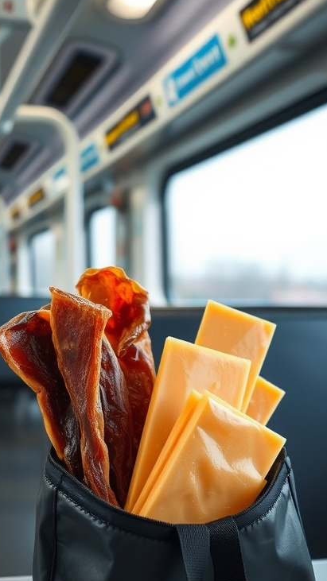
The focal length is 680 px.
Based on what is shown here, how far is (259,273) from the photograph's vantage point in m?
4.28

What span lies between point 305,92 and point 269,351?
2.67 meters

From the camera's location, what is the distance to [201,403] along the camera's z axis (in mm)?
439

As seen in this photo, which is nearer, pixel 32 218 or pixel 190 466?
pixel 190 466

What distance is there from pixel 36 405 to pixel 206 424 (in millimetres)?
4022

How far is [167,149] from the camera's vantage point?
526 centimetres

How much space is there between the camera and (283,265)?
399cm

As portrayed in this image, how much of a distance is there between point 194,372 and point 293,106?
3.43 meters

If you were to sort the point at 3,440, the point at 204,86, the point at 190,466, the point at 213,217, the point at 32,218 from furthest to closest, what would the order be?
the point at 32,218 > the point at 213,217 > the point at 204,86 > the point at 3,440 > the point at 190,466

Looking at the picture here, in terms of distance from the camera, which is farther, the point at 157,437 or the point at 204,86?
the point at 204,86

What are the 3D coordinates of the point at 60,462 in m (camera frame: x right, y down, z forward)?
(-0.07, 0.12, 0.46)

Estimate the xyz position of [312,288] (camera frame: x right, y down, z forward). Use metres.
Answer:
(0.78, -0.01, 3.58)

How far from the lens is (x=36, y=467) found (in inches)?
105

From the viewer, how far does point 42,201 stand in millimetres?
8168

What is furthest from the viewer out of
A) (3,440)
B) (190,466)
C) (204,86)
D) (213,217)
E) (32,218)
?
(32,218)

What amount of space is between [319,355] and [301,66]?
102 inches

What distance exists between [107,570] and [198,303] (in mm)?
4493

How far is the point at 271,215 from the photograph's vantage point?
13.6 feet

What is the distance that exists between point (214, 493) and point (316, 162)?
3265 mm

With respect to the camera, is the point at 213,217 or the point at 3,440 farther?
the point at 213,217

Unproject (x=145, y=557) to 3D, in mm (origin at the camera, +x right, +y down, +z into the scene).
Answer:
(-11, 168, 419)

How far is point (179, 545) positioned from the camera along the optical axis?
42cm

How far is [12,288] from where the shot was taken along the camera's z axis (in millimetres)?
11521
